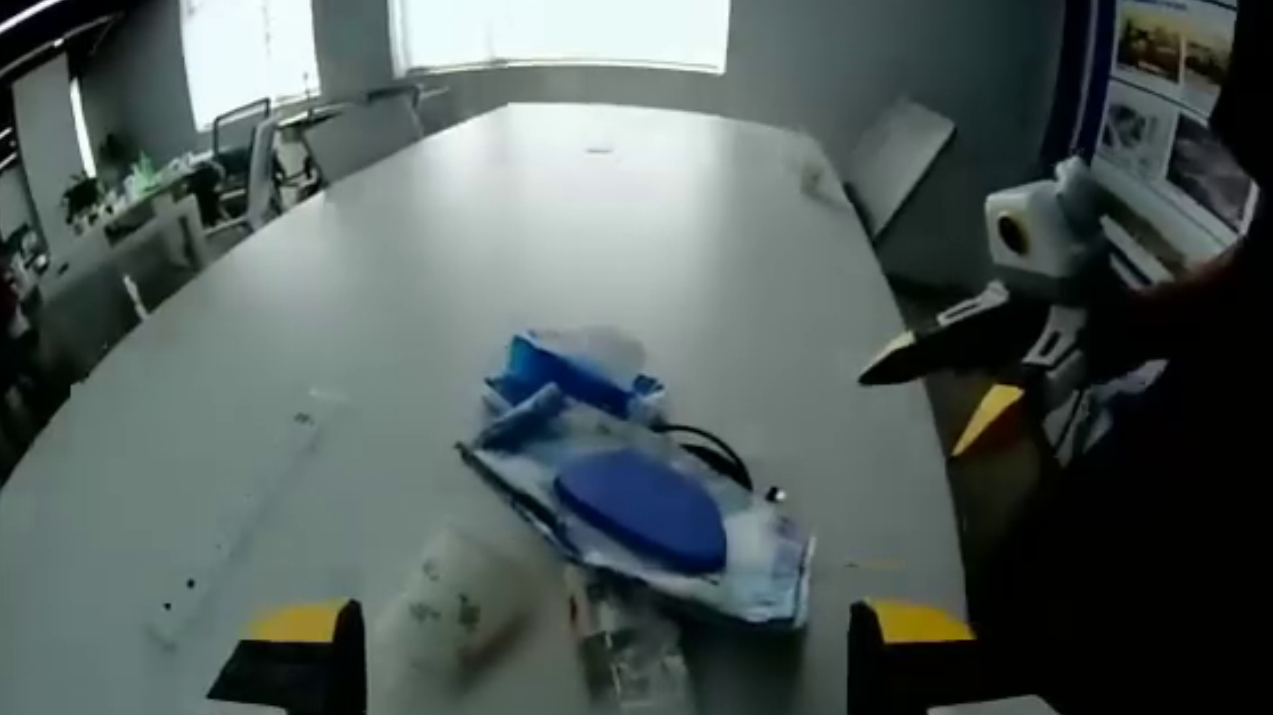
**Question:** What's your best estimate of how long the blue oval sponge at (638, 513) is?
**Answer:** I'd put the blue oval sponge at (638, 513) at 10.9 centimetres.

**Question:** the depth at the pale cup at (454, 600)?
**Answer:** The camera is 23.7 centimetres from the pale cup at (454, 600).

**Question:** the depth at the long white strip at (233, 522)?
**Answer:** Close to 32.0 centimetres.

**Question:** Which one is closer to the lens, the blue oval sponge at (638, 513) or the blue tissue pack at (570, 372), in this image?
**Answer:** The blue oval sponge is nearer.

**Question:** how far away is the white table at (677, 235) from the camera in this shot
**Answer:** It's 67.6 centimetres away.

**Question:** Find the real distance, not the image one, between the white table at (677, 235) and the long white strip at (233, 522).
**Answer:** Approximately 65.4 centimetres.

